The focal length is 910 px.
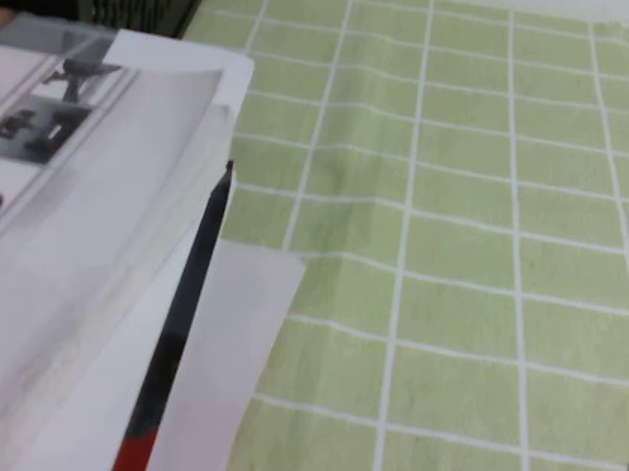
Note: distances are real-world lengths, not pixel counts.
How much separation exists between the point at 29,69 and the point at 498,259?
0.636ft

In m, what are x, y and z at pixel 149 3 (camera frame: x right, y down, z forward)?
(-0.068, -0.096, 0.384)

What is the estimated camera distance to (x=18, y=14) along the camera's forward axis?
29.2 centimetres

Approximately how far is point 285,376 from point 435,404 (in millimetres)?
50

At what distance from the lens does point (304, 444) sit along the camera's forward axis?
274 mm

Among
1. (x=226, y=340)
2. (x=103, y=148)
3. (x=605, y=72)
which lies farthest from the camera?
(x=605, y=72)

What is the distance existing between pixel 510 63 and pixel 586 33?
0.06m

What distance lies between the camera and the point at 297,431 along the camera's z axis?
27.8 cm

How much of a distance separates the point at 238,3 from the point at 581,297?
0.25 meters

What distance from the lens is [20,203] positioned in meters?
0.19

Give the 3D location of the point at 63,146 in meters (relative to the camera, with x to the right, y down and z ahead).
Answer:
(-0.056, -0.020, 0.207)

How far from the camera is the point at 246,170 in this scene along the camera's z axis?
1.239 feet

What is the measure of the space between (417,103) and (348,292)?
5.33 inches

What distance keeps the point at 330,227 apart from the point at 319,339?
0.06 m

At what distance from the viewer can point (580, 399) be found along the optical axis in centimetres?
30.2

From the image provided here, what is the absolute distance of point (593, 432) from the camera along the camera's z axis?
0.29m

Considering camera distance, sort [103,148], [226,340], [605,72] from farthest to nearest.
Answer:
1. [605,72]
2. [226,340]
3. [103,148]

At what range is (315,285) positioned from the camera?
32.9 centimetres

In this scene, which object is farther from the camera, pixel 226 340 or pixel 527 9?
pixel 527 9

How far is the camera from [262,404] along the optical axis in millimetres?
283

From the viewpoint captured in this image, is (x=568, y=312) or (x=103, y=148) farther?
(x=568, y=312)

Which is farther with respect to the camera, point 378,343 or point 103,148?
point 378,343

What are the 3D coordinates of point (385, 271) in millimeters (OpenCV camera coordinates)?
(27, 14, 339)
